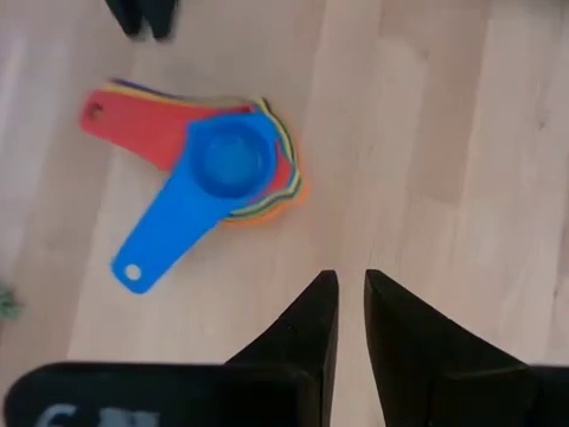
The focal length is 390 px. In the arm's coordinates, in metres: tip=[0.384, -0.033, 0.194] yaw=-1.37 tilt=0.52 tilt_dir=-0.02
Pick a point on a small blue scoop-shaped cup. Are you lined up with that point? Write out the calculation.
Small blue scoop-shaped cup: at (227, 160)
Where the gripper would land: (295, 279)
Offset right in the picture ≈ -0.049 m
Offset up in the picture ≈ 0.073 m
Picture right, in the arm's axes = (cos(yaw), sin(yaw)) = (cos(-1.37), sin(-1.37)) = (0.199, -0.980)
Picture up, in the arm's axes = (-sin(yaw), cos(yaw)) = (0.980, 0.199)
Move = offset right · picture right + offset up · picture up = -0.049 · (0.199, -0.980) + 0.073 · (0.980, 0.199) = (0.062, 0.063) m
New position = tip + move = (0.384, -0.033) + (0.062, 0.063) = (0.446, 0.030) m
Distance to move = √(0.062² + 0.063²) = 0.088 m
Lined up (within 0.02 m)? 0.088 ≥ 0.02, so no
